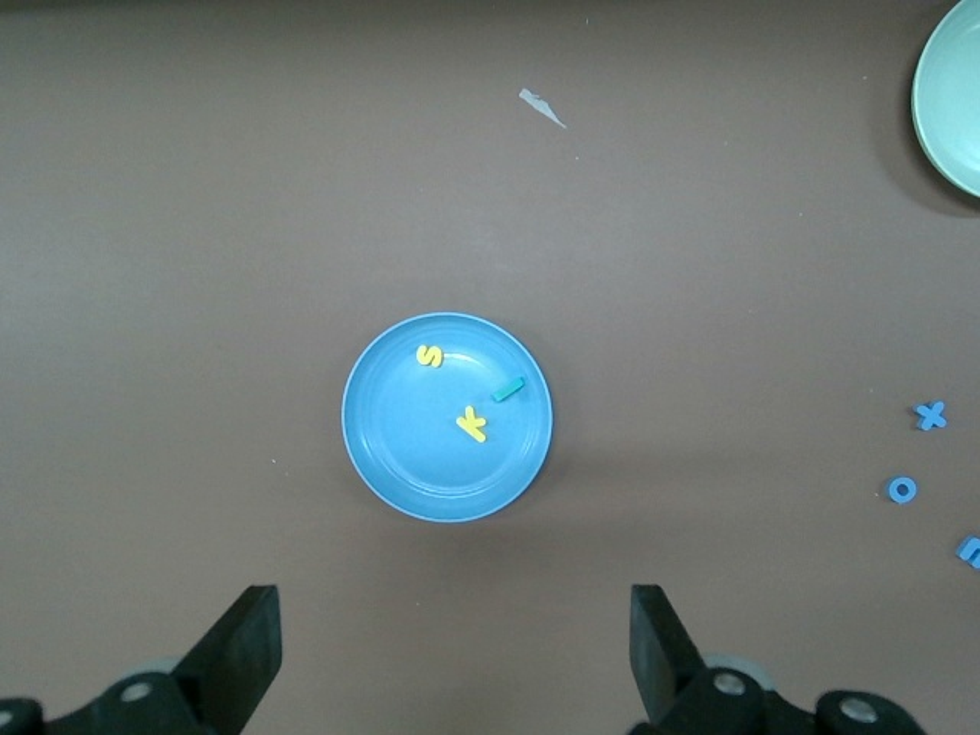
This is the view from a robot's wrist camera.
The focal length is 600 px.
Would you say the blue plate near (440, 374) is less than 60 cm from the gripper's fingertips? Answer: yep
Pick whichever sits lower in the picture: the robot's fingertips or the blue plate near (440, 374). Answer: the robot's fingertips
